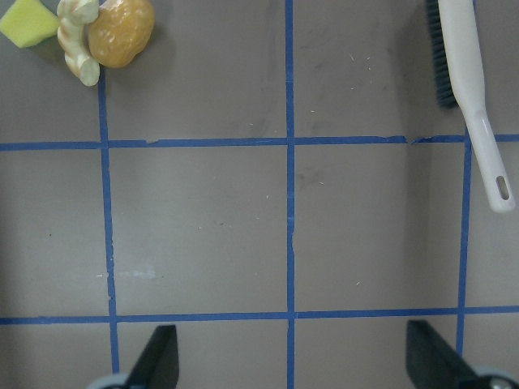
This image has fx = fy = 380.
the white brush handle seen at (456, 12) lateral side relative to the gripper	right
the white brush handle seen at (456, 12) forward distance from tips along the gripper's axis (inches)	12
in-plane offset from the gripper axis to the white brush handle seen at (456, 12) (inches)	right: 8, up: 9
